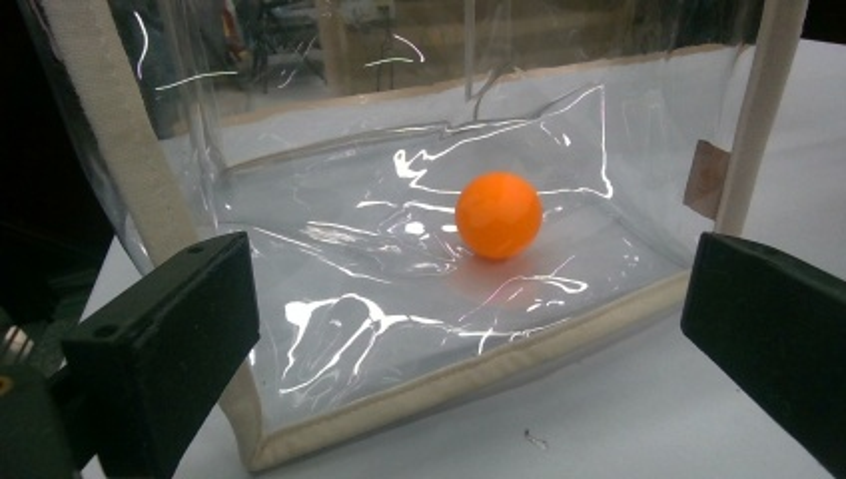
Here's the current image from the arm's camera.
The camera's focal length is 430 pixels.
Judging by the image, how wide do you think the ball is?
Answer:
Approximately 4.1 cm.
What's the distance from my viewpoint to the ball?
Answer:
Approximately 19.9 cm.
